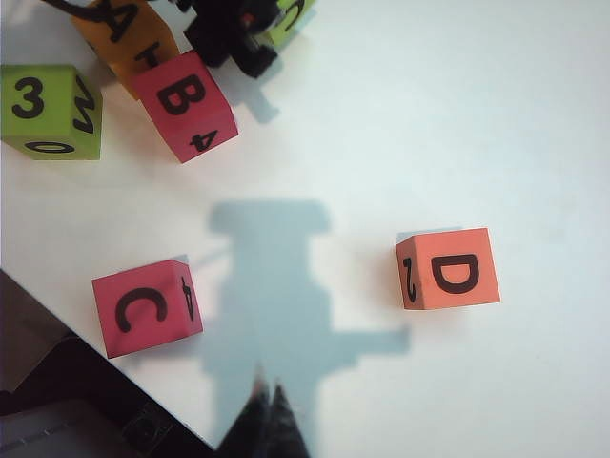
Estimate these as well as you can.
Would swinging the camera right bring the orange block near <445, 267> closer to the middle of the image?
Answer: yes
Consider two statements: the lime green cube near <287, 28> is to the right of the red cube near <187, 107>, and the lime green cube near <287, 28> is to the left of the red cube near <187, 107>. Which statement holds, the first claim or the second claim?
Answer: the first claim
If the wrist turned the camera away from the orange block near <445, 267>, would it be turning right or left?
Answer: left
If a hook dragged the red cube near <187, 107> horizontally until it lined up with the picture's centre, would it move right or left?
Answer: right
